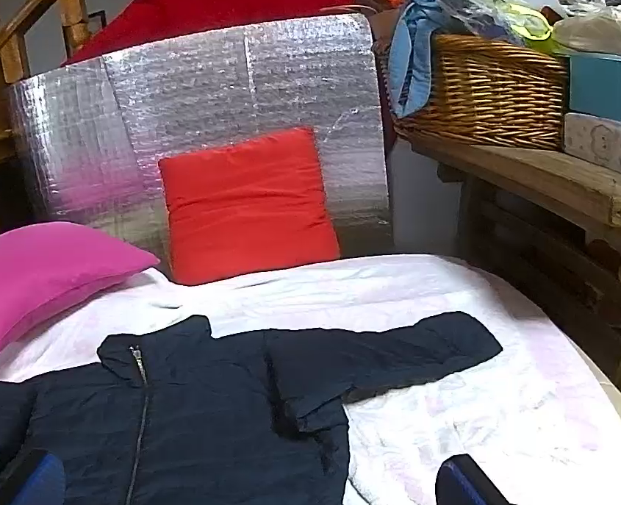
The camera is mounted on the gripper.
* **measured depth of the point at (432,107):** 86.0 cm
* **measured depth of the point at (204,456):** 45.1 cm
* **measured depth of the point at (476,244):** 133.1 cm
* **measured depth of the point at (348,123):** 119.2 cm
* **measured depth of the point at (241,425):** 49.9 cm
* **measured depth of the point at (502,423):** 49.7 cm
